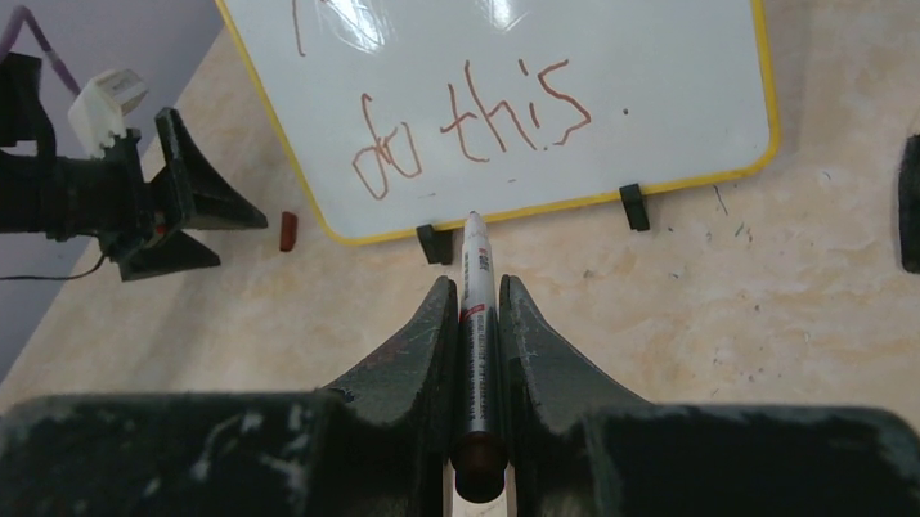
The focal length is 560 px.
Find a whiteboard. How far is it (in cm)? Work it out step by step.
Position in the image: (503, 48)
Edges: (251, 71), (770, 71)
Span in the image = 770 - 251 = 519 px
Real span ≈ 35.7 cm
Distance from the camera = focal length × real span / span in the image = 560 × 35.7 / 519 = 38.5 cm
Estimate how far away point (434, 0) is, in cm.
35.7
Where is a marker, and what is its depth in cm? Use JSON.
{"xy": [480, 453], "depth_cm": 9.0}
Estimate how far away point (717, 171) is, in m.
0.355
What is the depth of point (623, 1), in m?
0.326
